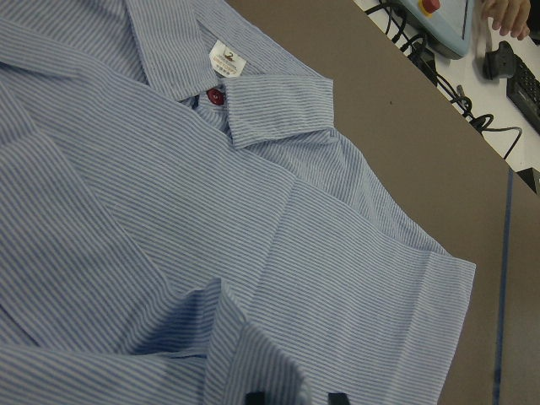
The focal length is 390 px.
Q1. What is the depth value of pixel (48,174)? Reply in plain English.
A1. I'd say 193 mm.

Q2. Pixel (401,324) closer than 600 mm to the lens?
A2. Yep

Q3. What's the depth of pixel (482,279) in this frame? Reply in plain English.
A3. Estimated at 400 mm.

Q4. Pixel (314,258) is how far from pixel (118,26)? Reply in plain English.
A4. Roughly 193 mm.

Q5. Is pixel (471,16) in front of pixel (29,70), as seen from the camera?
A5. Nope

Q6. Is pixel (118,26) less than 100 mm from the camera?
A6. Nope

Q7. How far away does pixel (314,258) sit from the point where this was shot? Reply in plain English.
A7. Its depth is about 273 mm.

